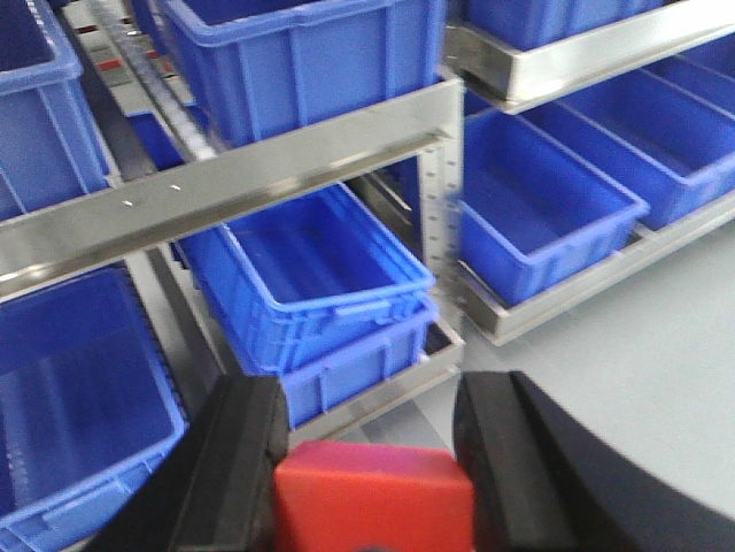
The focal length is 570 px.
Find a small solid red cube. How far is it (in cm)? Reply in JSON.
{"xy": [348, 497], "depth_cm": 9.4}
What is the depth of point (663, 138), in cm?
159.4
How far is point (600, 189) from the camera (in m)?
1.298
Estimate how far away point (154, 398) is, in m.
1.057
